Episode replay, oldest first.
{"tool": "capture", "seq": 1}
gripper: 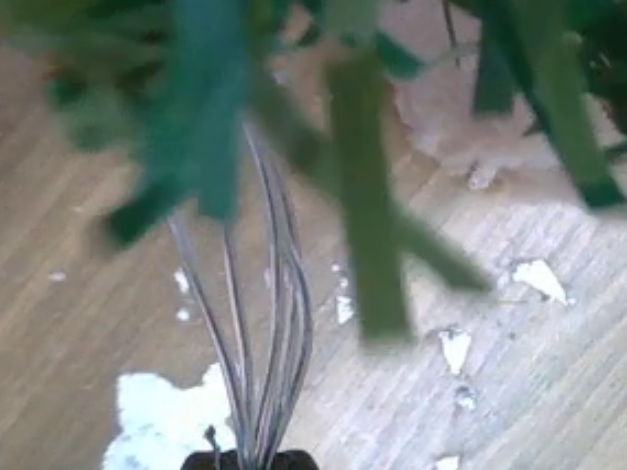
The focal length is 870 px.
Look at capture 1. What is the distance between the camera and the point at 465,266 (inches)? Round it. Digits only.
7

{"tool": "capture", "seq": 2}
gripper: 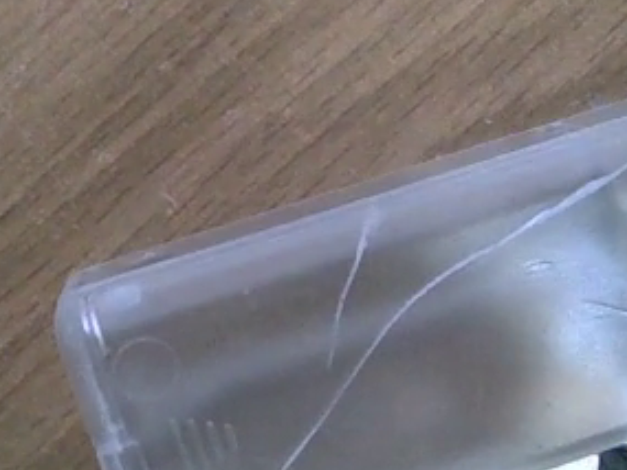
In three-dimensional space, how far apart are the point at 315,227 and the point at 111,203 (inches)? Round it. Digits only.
1

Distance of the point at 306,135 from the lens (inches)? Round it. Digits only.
4

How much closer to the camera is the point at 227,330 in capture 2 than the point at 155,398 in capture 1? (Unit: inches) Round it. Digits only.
3

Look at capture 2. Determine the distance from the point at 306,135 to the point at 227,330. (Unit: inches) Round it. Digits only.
1

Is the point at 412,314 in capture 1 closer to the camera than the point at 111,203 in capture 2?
No

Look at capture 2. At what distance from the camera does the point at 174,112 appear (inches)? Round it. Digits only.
4

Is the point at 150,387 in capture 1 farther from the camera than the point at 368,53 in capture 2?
Yes

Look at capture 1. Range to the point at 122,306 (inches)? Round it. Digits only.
6

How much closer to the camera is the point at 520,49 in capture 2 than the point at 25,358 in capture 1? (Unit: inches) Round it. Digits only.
2

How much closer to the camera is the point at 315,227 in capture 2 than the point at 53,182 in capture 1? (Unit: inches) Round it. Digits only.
3

